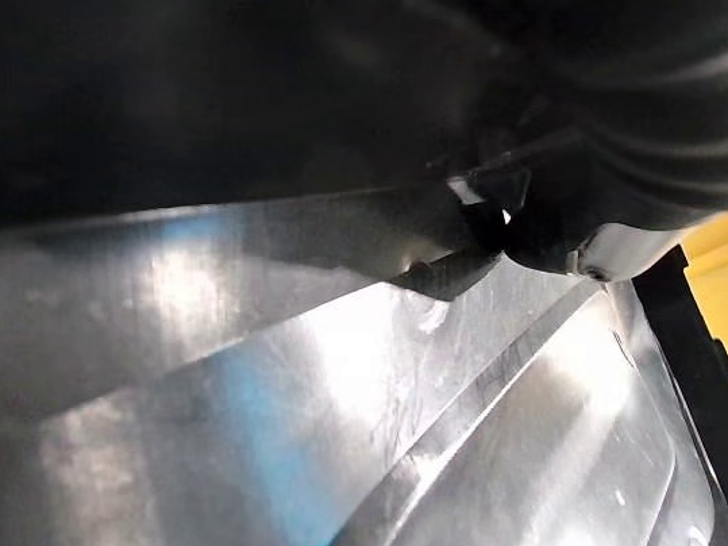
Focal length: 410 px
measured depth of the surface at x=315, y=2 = 1.8 in
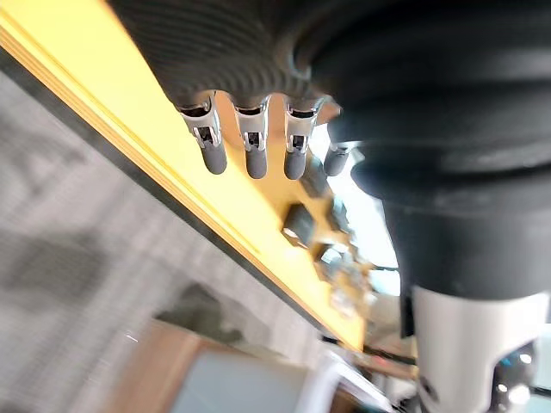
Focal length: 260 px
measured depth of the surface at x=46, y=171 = 18.7 in
